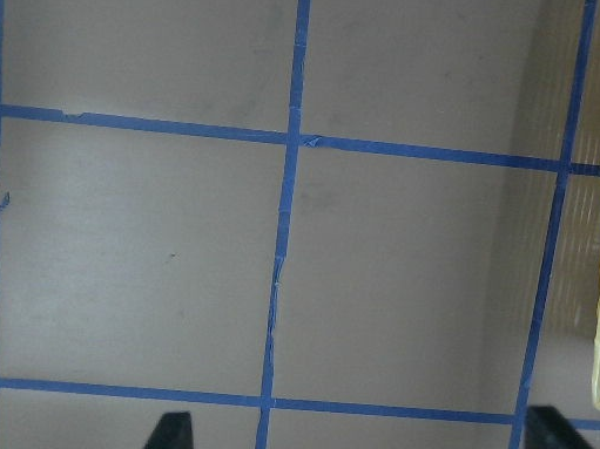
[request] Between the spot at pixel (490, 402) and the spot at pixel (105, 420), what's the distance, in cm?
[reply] 35.3 cm
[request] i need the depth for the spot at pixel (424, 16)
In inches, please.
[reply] 17.6 in
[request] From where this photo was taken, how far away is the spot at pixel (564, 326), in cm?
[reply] 49.1 cm
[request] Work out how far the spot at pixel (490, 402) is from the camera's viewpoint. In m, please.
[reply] 0.501 m
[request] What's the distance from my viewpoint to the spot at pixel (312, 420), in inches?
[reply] 19.7 in
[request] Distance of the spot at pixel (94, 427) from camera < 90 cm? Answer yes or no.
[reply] yes
